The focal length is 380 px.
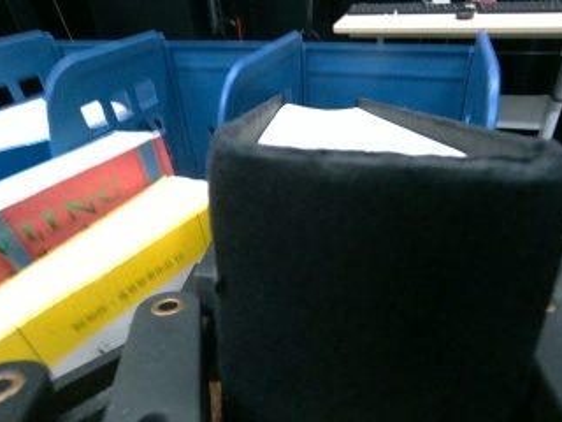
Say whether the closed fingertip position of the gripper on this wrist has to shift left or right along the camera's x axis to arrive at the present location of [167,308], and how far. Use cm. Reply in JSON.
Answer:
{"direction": "left", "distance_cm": 3.8}

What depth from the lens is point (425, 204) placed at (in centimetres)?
5.0

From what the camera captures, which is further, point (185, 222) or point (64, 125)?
point (64, 125)

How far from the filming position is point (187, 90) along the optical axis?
0.231 metres

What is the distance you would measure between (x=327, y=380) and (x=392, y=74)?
0.536ft

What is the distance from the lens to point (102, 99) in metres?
0.183

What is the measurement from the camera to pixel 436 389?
58 millimetres

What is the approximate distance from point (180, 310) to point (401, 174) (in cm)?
5.3

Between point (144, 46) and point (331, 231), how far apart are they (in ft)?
0.624

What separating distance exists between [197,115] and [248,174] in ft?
0.649

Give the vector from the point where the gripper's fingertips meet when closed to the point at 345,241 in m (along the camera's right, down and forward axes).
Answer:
(-0.005, -0.002, -0.059)

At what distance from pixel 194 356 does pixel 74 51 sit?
9.74 inches

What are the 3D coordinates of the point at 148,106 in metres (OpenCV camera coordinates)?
(-0.073, -0.058, 0.213)

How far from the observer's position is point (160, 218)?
5.74 inches

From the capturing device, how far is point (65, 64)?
0.536 feet

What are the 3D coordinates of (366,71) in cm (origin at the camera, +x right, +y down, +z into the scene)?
(4.3, -7.0, 18.8)

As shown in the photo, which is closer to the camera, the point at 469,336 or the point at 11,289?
the point at 469,336

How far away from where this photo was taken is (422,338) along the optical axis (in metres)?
0.056

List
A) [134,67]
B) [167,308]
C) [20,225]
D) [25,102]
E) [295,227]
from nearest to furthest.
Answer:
[295,227] → [167,308] → [20,225] → [134,67] → [25,102]

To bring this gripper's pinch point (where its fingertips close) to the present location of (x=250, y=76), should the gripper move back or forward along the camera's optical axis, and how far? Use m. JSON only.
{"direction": "forward", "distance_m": 0.024}

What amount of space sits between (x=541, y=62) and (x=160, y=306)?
6.676 feet

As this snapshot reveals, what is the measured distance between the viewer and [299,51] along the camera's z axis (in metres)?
0.191

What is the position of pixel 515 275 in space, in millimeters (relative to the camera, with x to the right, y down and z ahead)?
(32, 9, 51)

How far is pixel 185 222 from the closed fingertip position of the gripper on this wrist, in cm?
5.9

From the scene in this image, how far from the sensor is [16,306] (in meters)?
0.113

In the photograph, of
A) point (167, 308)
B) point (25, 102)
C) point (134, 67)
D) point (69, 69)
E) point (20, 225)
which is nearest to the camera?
point (167, 308)

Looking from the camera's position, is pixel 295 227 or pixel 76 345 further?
pixel 76 345
